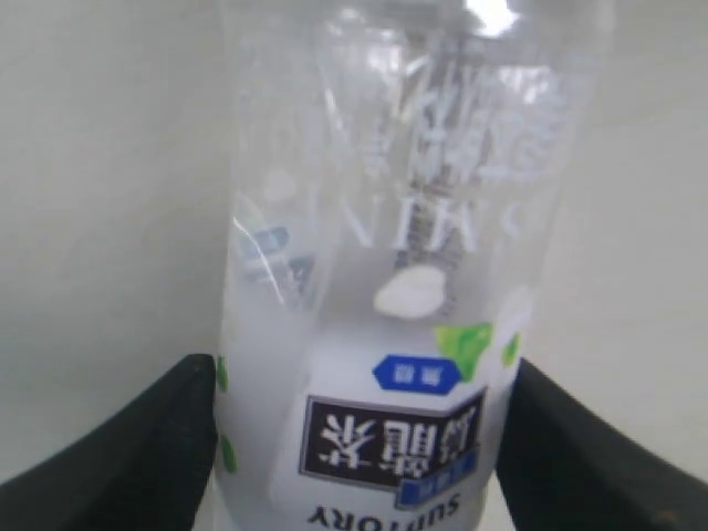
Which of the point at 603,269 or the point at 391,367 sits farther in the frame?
the point at 603,269

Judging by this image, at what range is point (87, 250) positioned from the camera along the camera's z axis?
17.8 centimetres

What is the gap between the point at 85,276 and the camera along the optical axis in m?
0.183

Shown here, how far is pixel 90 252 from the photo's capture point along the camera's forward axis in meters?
0.178

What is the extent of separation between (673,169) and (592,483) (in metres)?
0.087

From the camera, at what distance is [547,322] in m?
0.152

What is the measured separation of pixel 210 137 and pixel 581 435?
11.9cm

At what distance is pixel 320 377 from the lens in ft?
0.262

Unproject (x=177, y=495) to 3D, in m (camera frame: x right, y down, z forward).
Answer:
(-0.029, 0.041, 0.091)

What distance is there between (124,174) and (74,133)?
0.018 m

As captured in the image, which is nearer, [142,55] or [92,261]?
[142,55]

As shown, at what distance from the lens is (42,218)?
0.580ft

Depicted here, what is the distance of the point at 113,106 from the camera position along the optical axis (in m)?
0.156

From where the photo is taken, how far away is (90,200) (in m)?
0.170

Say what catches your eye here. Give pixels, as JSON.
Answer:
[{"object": "blue-label bottle", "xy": [398, 333]}]

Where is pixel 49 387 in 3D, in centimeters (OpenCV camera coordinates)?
(-11.4, 5.4, 20.7)

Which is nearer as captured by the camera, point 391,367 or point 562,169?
point 391,367
